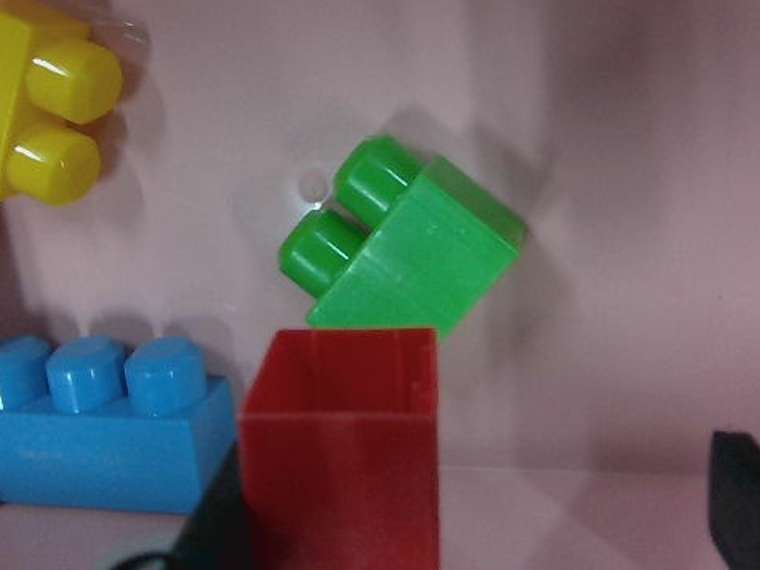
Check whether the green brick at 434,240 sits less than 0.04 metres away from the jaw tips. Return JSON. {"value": false}
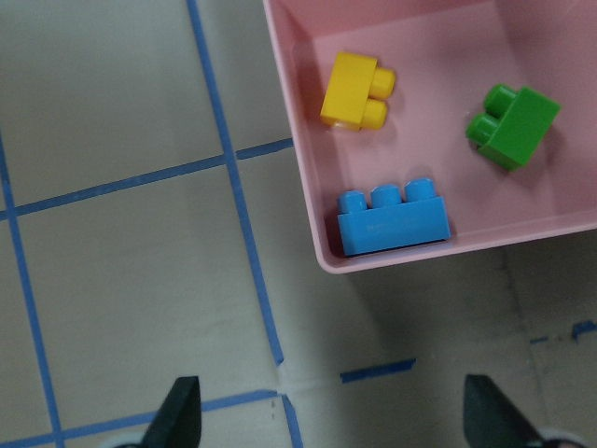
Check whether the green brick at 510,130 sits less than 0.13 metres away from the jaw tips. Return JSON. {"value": false}
